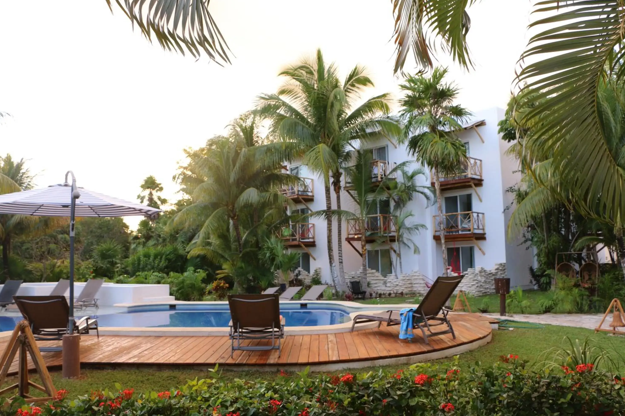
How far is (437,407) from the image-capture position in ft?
8.20

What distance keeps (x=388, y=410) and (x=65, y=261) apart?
874 inches

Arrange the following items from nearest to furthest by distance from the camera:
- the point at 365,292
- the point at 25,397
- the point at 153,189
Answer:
the point at 25,397
the point at 365,292
the point at 153,189

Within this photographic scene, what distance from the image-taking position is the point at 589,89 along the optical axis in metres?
2.92

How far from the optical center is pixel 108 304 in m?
13.6

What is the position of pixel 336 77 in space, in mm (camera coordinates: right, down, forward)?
(895, -4815, 18051)

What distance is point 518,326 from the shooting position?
892 centimetres

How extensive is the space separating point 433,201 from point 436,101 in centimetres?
650

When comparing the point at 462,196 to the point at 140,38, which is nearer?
the point at 140,38

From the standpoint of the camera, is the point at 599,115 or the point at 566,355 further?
the point at 566,355

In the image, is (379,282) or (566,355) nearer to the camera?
(566,355)

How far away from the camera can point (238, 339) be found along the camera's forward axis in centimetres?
598

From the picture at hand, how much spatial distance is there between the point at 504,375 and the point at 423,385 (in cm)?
49

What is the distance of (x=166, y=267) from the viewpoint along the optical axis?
855 inches

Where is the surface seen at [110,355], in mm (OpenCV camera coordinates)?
(-2425, 1776, 5912)

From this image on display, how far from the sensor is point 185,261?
74.5ft

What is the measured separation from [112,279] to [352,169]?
11751 mm

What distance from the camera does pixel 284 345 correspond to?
6454 millimetres

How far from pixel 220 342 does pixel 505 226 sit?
48.7 ft

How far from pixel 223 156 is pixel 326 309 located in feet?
28.3

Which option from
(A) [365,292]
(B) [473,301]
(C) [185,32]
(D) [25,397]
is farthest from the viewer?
(A) [365,292]

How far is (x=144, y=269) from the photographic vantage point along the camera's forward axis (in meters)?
20.9

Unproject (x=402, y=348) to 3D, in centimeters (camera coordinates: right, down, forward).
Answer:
(113, 176, 616)
